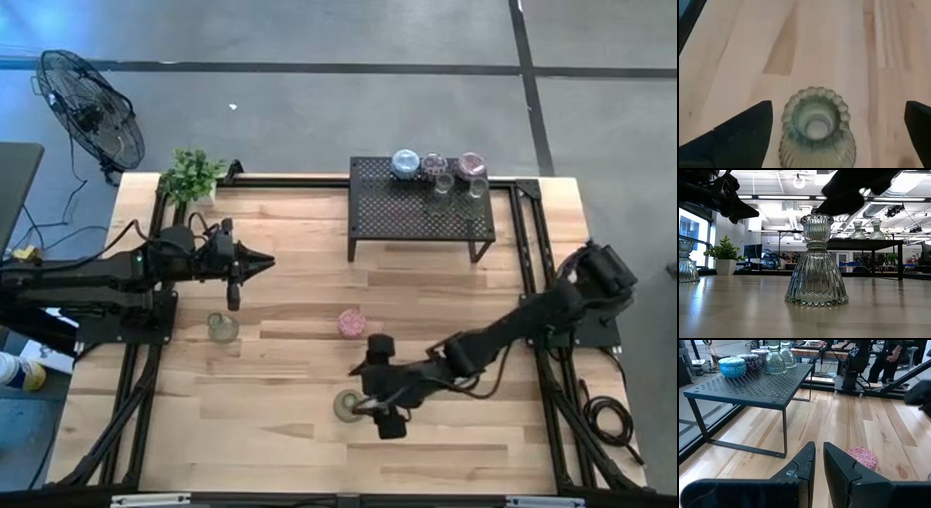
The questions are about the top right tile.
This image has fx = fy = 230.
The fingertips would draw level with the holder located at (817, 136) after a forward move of 1.0cm.
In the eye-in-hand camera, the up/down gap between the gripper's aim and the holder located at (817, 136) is 2.3cm down.
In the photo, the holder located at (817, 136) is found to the left of the gripper.
